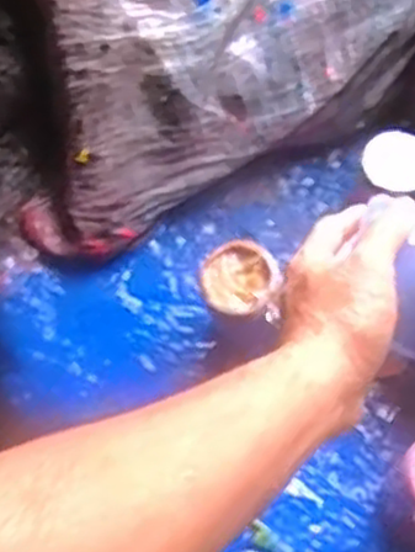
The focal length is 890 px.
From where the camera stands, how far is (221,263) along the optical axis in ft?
3.517

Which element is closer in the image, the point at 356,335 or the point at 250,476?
the point at 250,476

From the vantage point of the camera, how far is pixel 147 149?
3.924 ft

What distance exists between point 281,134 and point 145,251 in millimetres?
252

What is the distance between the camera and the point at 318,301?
0.514 metres

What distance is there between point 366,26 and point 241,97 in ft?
0.624

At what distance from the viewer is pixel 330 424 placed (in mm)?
489

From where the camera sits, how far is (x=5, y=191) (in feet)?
4.319

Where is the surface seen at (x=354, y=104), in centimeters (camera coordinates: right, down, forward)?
(20.9, -24.4, 124.6)

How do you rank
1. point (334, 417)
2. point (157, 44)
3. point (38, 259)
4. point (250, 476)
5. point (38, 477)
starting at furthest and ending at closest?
point (38, 259) > point (157, 44) > point (334, 417) > point (250, 476) > point (38, 477)

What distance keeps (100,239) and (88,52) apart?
0.255 m

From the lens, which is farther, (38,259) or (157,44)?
(38,259)

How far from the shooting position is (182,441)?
0.429 meters

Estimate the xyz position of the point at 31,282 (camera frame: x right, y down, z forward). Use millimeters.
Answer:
(-246, 8, 1253)

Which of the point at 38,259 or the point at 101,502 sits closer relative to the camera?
the point at 101,502

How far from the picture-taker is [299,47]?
116.8cm

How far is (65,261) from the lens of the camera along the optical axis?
125.1 cm

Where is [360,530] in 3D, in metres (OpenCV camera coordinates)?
(0.184, 0.303, 1.116)

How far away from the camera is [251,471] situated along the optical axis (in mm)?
444

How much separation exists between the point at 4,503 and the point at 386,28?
928mm

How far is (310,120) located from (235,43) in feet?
0.492

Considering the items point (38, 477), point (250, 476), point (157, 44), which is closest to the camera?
point (38, 477)

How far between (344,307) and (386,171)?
26.97 inches
